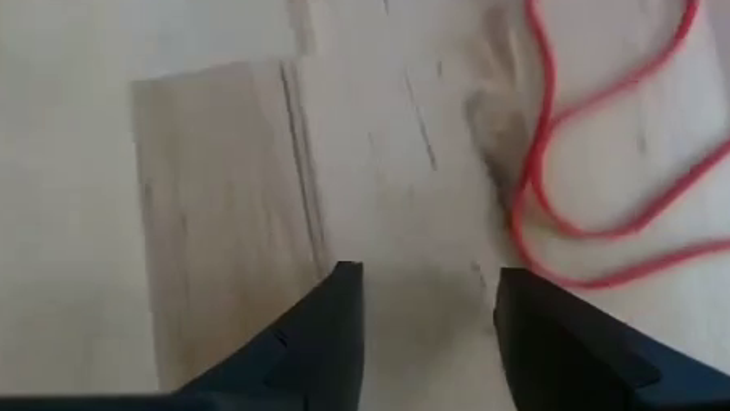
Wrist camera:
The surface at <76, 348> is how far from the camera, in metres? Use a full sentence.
The surface at <76, 348> sits 0.117 m from the camera.
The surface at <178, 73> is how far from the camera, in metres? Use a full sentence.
The surface at <178, 73> sits 0.120 m from the camera.
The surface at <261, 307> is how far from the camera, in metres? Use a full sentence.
The surface at <261, 307> sits 0.114 m from the camera.
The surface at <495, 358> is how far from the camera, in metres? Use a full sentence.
The surface at <495, 358> sits 0.108 m from the camera.
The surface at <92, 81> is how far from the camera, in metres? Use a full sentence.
The surface at <92, 81> sits 0.122 m from the camera.
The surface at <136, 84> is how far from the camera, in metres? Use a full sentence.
The surface at <136, 84> sits 0.121 m from the camera.
